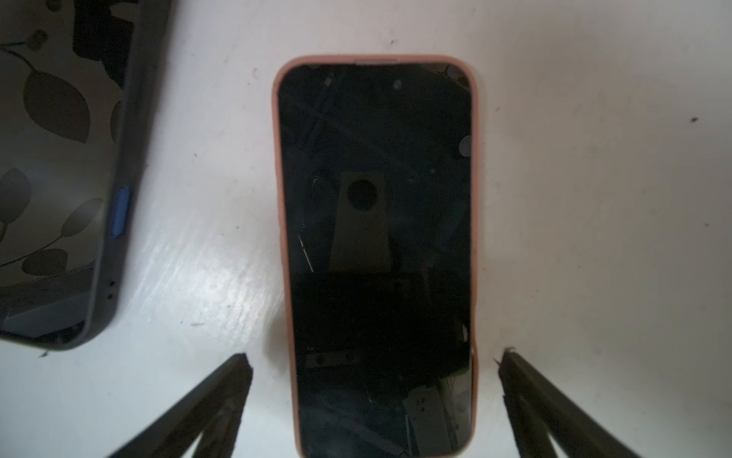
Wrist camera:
By how much should the gripper move forward to bring its tips level with the phone? Roughly is fine. Tell me briefly. Answer: 1 inch from the fingertips.
For the tool to point directly at the phone, does it move up or down in the camera picture? Tell me briefly. Answer: Needs to go up.
